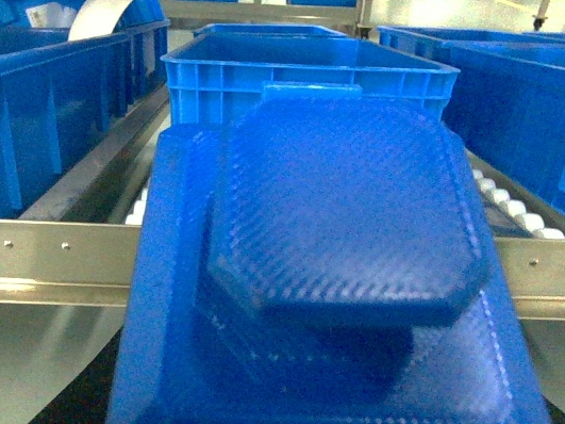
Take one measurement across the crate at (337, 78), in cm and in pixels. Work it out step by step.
Real size ~ 30.3 cm
Edges: (168, 78), (454, 78)
Apparent size = 454 - 168 = 286 px
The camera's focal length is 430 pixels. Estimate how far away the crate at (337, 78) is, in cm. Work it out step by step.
Depth = focal length * real size / apparent size = 430 * 30.3 / 286 = 45.6 cm
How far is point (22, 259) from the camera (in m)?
0.430
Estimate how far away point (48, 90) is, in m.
0.504
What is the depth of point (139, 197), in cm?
56.5
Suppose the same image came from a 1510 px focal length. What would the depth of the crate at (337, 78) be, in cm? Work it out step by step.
Depth = focal length * real size / apparent size = 1510 * 30.3 / 286 = 160.0 cm
